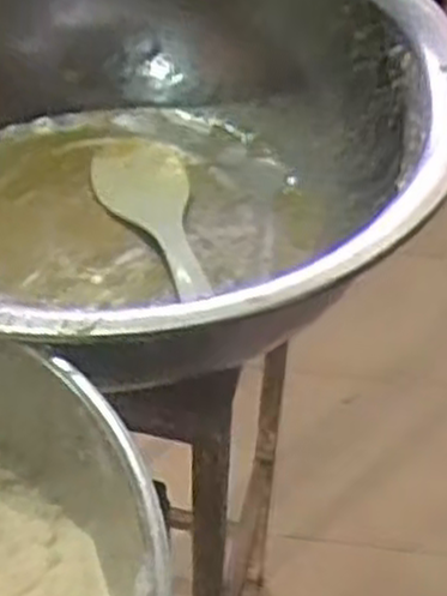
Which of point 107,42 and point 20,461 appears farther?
point 107,42

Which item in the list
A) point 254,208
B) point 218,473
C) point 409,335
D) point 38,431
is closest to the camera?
point 38,431

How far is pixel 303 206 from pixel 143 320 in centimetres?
24.8

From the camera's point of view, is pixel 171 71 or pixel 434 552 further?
pixel 434 552

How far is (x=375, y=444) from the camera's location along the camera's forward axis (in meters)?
1.423

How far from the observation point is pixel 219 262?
2.005 feet

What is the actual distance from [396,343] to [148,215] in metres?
0.903

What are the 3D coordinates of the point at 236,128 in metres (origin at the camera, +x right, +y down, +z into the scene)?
(0.009, -0.118, 0.689)

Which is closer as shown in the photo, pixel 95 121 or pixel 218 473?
pixel 218 473

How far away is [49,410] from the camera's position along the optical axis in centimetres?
41.8

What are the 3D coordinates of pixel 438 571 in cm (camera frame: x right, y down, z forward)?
(28.8, 36.7, 128.7)

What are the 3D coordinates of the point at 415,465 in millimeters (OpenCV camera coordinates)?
(283, 249, 1427)

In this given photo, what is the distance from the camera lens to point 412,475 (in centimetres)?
142.1

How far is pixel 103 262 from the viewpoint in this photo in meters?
0.609

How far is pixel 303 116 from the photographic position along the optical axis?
659 mm

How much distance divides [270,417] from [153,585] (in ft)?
2.222

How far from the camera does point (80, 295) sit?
0.594 meters

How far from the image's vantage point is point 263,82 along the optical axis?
2.240 ft

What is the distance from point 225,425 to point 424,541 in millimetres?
850

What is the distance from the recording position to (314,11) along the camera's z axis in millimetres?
646

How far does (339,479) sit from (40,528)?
101.2cm

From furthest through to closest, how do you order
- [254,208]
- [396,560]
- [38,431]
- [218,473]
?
1. [396,560]
2. [254,208]
3. [218,473]
4. [38,431]

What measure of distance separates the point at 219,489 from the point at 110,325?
0.216m
